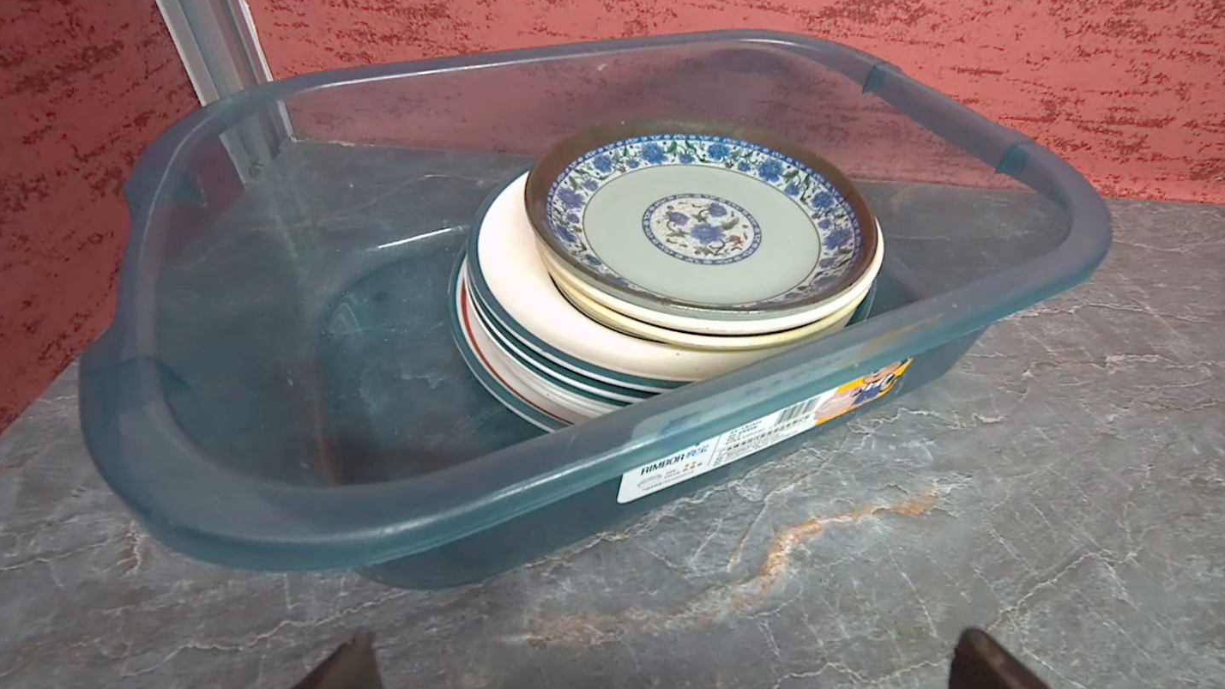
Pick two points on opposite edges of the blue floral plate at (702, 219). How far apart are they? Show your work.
Real size ≈ 14.7 cm
Opposite edges: (525, 204), (877, 233)
Size in the image = sqrt((877 - 525)^2 + (233 - 204)^2) = 353 px
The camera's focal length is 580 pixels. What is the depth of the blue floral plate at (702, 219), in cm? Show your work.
Depth = focal length * real size / size in the image = 580 * 14.7 / 353 = 24.2 cm
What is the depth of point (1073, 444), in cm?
25.9
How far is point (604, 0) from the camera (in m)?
0.38
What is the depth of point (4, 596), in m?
0.19
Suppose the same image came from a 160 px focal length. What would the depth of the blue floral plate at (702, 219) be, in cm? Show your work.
Depth = focal length * real size / size in the image = 160 * 14.7 / 353 = 6.7 cm
